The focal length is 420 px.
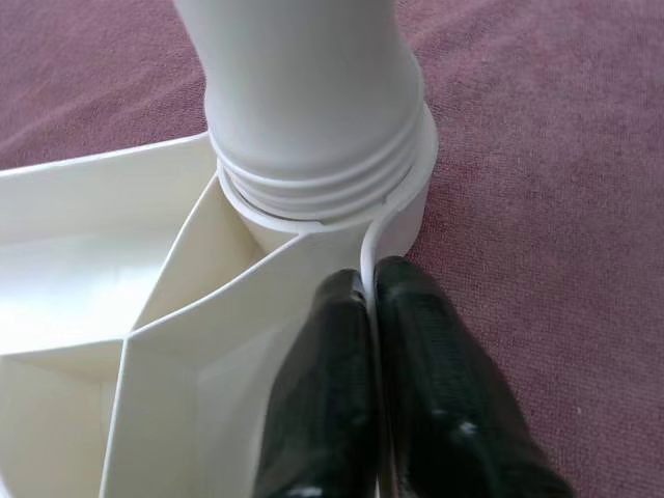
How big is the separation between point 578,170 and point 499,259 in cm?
5.1

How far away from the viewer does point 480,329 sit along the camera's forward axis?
145 mm

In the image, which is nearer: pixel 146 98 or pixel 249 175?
pixel 249 175

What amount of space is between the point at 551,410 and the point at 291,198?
0.103m

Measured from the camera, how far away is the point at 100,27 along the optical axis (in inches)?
10.26

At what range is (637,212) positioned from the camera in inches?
6.07

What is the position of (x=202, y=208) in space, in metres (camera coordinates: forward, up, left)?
(0.142, 0.013, 0.044)

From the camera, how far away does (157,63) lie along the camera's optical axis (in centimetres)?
23.9

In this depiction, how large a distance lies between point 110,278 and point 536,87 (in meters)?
0.210

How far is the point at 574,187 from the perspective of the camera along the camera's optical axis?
162mm

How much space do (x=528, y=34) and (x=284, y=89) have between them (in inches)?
6.48

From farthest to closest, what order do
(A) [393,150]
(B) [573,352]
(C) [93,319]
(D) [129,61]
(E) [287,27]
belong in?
1. (D) [129,61]
2. (C) [93,319]
3. (B) [573,352]
4. (A) [393,150]
5. (E) [287,27]

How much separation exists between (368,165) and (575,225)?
9.8 cm

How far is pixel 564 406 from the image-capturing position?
0.428 ft

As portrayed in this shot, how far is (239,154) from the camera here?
0.339 ft

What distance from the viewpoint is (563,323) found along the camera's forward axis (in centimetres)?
14.1

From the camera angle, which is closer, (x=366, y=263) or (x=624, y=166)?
(x=366, y=263)

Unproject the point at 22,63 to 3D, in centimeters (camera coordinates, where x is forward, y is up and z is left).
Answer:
(25.9, 11.3, 19.2)

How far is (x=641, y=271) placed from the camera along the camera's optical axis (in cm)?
14.5

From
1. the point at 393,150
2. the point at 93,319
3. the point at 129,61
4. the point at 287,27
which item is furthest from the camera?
the point at 129,61

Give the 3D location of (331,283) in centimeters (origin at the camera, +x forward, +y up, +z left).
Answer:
(8.6, -0.7, 0.1)

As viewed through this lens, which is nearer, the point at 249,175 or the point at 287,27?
the point at 287,27
